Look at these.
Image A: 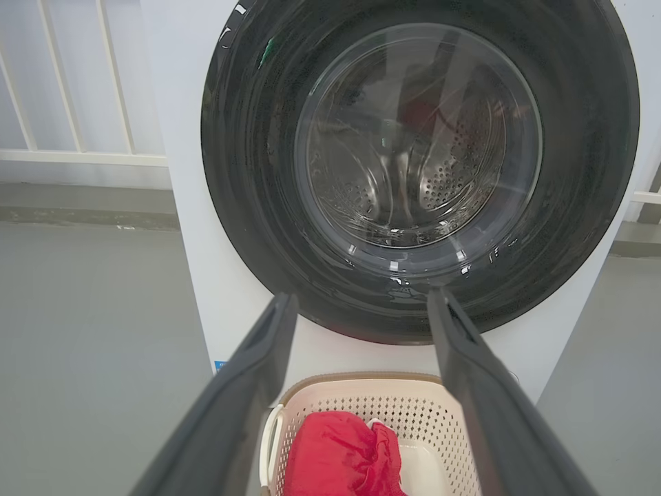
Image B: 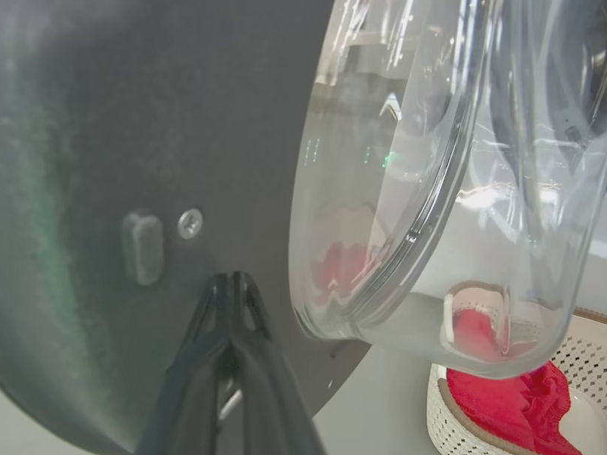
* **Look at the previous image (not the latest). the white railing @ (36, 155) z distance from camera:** 114.9 cm.
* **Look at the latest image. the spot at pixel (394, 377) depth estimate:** 56.8 cm.
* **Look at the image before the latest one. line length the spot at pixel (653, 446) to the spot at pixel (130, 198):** 151.6 cm.
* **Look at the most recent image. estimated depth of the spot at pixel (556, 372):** 51.0 cm.
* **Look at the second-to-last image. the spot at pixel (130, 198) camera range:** 121.7 cm.
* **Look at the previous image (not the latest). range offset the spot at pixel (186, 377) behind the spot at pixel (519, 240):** 27.7 cm.
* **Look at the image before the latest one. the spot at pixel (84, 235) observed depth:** 113.3 cm.
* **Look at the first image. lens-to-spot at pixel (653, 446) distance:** 52.8 cm.
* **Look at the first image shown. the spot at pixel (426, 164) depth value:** 41.3 cm.
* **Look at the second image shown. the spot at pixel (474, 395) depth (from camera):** 45.3 cm.
